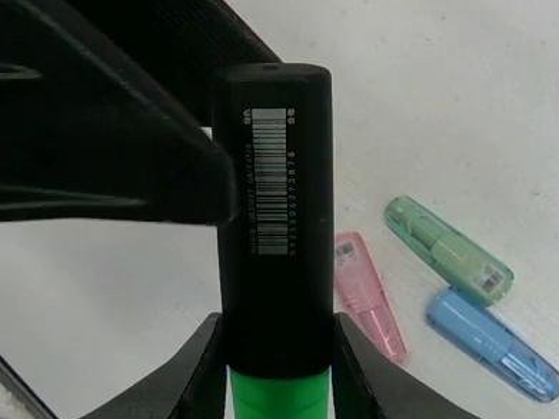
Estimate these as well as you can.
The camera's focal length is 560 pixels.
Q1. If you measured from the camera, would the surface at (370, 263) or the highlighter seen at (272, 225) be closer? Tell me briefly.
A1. The highlighter seen at (272, 225), by the look of it.

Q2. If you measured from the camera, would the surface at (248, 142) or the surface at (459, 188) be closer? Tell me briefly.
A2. The surface at (248, 142), by the look of it.

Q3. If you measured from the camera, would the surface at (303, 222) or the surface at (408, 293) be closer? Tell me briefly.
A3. The surface at (303, 222), by the look of it.

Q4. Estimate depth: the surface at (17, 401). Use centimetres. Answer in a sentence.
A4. It's roughly 36.8 centimeters from the lens.

